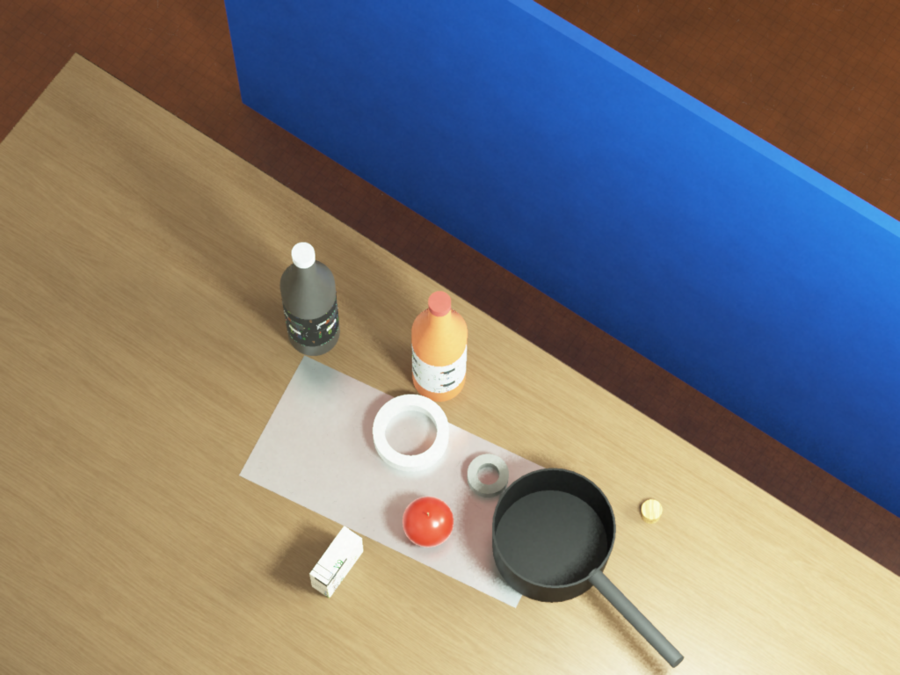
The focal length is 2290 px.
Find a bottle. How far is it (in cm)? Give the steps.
Pixel: (309, 303)
Endpoints: (282, 303), (336, 295)
Size in pixels = √((336 − 282)² + (303 − 295)²) = 55 px
True size ≈ 7.5 cm
Distance = focal length × true size ÷ size in pixels = 2290 × 7.5 ÷ 55 = 312.3 cm
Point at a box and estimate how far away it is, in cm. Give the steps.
Pixel: (336, 562)
Endpoints: (316, 589), (356, 534)
Size in pixels = √((356 − 316)² + (589 − 534)²) = 68 px
True size ≈ 9.4 cm
Distance = focal length × true size ÷ size in pixels = 2290 × 9.4 ÷ 68 = 316.6 cm
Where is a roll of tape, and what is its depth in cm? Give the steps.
Pixel: (404, 406)
Endpoints: (410, 395), (410, 471)
Size in pixels = 471 − 395 = 76 px
True size ≈ 11.2 cm
Distance = focal length × true size ÷ size in pixels = 2290 × 11.2 ÷ 76 = 337.5 cm
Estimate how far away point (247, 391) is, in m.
3.303
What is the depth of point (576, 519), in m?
3.236
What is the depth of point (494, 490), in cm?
323.4
